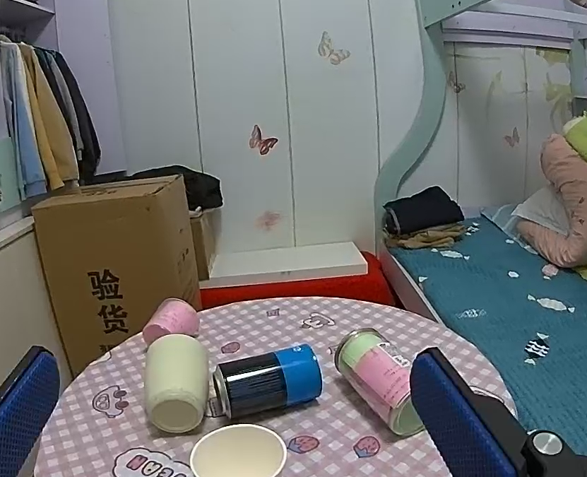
### Would the spot at pixel (333, 68) be farther from the viewpoint than the spot at pixel (155, 258)?
Yes.

### Camera-to-spot at pixel (529, 327) range?
The camera is 1.1m from the spot at pixel (529, 327).

### How far into the scene is the spot at pixel (555, 220), counting from the camera?
It's about 1.5m away.

